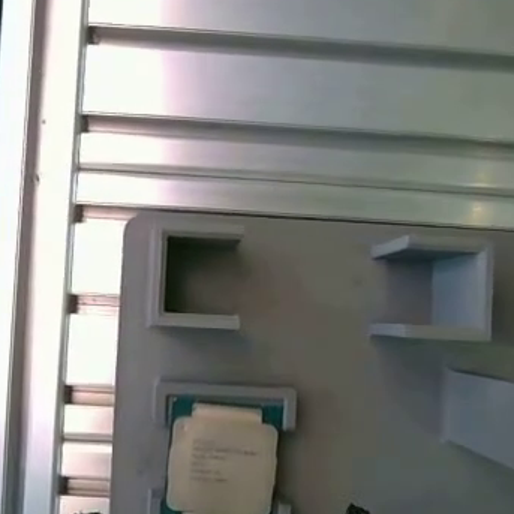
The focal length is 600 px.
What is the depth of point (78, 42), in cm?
26.2
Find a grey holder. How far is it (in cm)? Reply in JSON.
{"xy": [439, 274], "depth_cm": 25.1}
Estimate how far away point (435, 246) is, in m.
0.221
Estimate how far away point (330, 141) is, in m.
0.264
